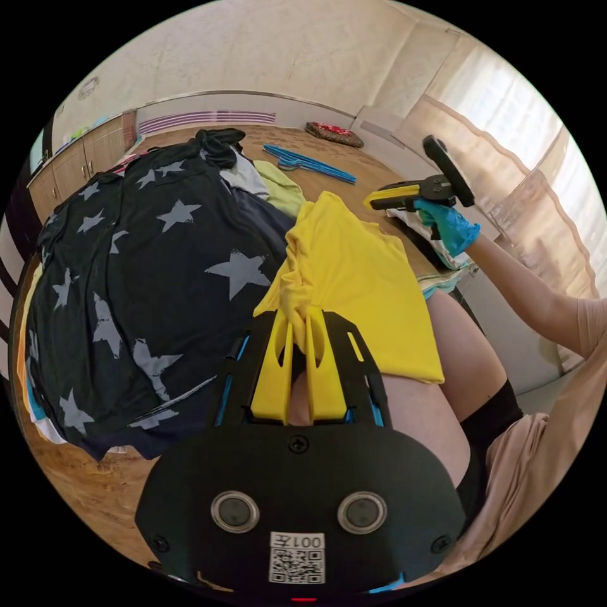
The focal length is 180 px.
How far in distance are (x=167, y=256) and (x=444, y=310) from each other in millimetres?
513

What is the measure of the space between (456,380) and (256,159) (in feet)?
3.250

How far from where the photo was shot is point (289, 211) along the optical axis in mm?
349

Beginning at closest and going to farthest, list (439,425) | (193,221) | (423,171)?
(439,425) → (193,221) → (423,171)

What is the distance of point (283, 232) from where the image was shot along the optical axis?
304 mm

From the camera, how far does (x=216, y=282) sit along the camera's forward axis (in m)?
0.209

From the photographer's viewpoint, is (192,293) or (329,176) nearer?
(192,293)

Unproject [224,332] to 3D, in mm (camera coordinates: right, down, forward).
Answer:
(-93, 28, 192)

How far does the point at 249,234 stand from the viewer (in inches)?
10.20

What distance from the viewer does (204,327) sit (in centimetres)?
18.6

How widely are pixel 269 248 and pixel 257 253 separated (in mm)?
22

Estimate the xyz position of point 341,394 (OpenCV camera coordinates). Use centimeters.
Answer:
(1.5, 3.6, 6.8)

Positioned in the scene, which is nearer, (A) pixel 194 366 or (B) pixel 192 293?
(A) pixel 194 366

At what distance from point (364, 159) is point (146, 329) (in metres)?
1.846

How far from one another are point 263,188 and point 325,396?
47.0cm

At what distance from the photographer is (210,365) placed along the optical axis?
6.91 inches

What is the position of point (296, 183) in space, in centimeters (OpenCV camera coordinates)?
(-3.0, -43.2, 52.8)

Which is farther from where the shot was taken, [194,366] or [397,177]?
[397,177]

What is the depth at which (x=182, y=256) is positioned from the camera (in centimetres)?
20.6

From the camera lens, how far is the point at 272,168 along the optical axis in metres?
0.420

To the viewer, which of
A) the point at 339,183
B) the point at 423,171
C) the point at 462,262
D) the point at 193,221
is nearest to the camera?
the point at 193,221

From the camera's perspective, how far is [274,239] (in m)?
0.281
